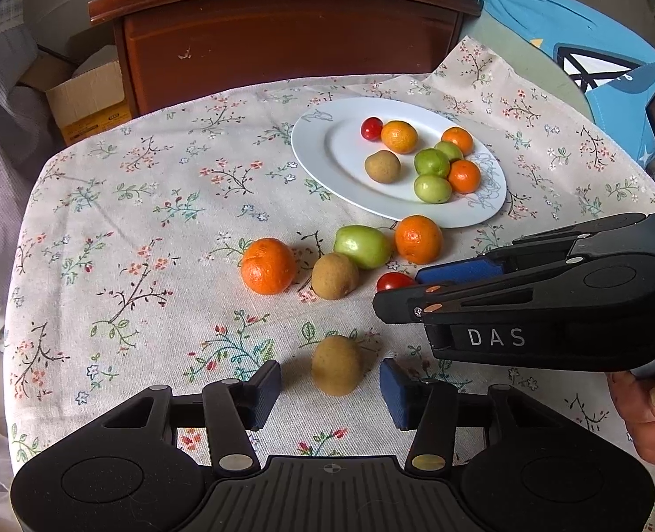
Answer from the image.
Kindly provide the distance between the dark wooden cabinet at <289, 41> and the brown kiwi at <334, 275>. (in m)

0.305 metres.

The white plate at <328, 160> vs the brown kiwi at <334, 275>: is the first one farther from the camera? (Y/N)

Y.

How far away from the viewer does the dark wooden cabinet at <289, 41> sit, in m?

0.317 metres.

